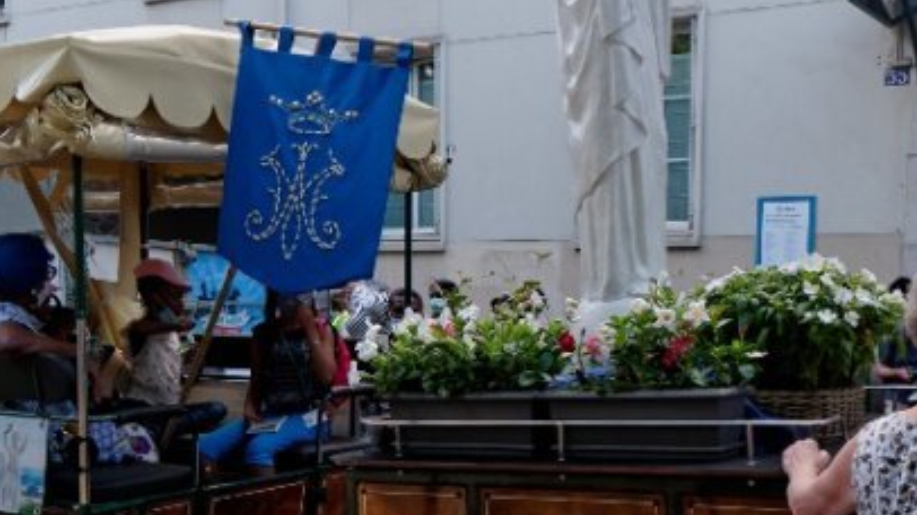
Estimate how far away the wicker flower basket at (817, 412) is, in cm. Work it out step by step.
Edge pixels: (752, 401), (867, 399)
Physical span ≈ 29.7 cm
Span in the image = √((867 - 752)² + (401 - 399)²) = 115 px
Focal length ≈ 1410 px
Depth = focal length · physical span / span in the image = 1410 · 29.7 / 115 = 364.1 cm
